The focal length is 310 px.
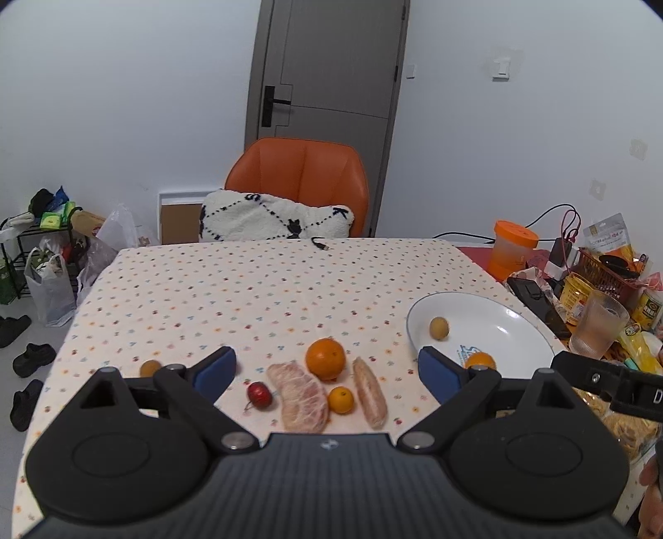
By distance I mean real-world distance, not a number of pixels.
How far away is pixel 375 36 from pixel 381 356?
1884 mm

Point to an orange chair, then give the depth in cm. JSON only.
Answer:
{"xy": [303, 178], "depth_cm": 102.5}

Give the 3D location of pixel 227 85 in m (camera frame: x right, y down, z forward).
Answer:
(-0.553, -1.035, 1.368)

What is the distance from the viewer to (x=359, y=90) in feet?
5.193

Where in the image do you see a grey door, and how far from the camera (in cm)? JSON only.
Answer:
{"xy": [332, 71], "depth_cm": 148.1}

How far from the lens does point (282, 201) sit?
94.3 centimetres

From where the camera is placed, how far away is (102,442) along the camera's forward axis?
1.85 inches

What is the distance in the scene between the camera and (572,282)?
0.445 metres

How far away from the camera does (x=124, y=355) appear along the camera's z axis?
28.5cm

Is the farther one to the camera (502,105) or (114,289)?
(502,105)

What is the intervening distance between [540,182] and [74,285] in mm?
2242

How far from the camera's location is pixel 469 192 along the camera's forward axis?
4.036ft

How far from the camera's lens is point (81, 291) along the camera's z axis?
1246 mm

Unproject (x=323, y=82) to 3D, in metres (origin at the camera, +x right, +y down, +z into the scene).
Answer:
(-0.033, -1.102, 1.504)

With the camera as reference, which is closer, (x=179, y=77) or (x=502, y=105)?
(x=502, y=105)

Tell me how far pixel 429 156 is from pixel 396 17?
0.995 m

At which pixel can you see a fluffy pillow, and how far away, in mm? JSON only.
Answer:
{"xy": [265, 220], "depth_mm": 907}

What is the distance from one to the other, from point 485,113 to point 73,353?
1477 mm

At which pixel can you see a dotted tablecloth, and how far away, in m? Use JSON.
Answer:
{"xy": [257, 290], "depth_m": 0.440}

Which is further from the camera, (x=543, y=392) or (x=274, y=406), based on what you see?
(x=274, y=406)

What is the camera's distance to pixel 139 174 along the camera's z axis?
4.700 feet
